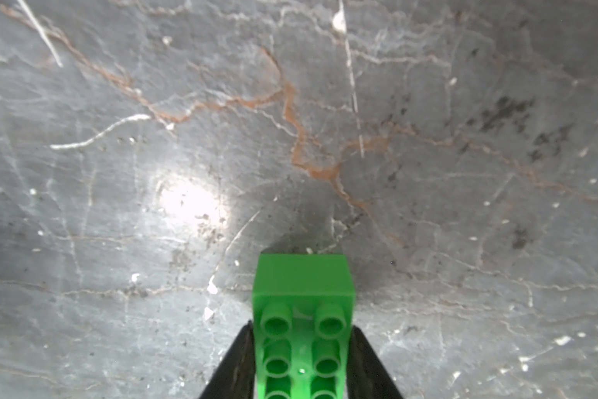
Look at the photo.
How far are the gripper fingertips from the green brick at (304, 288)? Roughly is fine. 3 cm
